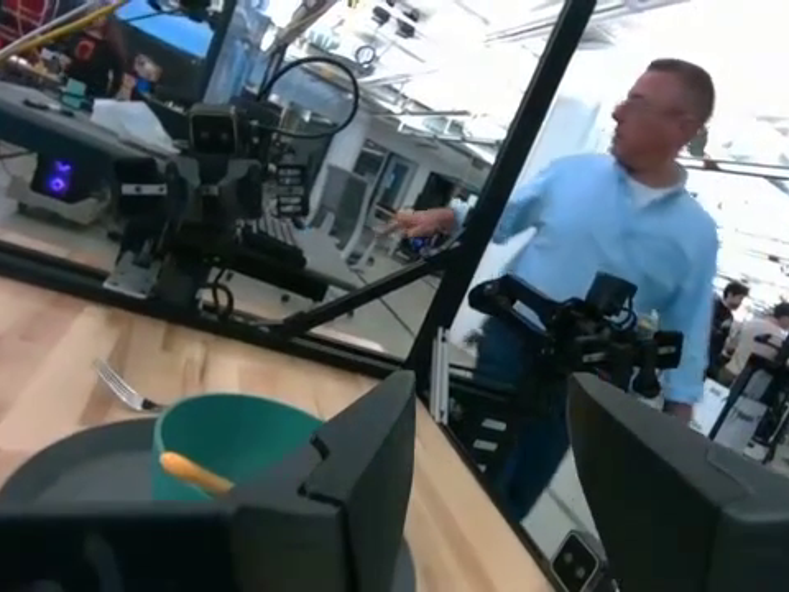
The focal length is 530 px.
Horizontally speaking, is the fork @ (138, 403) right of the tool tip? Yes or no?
No
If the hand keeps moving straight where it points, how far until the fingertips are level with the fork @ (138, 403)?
About 9.2 in
